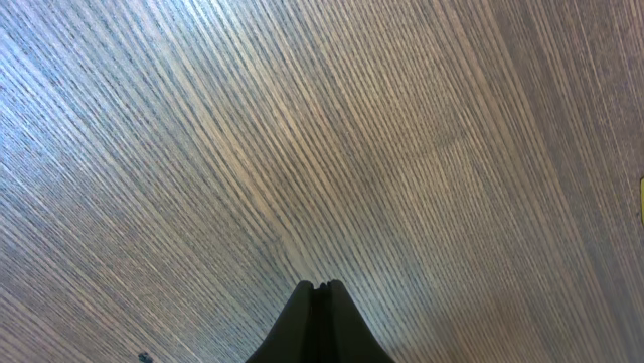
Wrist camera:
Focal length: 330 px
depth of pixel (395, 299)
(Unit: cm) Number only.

16.3

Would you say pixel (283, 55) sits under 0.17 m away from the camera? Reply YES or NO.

YES

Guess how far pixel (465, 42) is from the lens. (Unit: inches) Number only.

5.4

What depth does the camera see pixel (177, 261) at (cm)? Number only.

13.8

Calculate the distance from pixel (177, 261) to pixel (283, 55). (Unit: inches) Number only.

3.7

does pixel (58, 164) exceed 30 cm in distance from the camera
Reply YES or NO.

NO

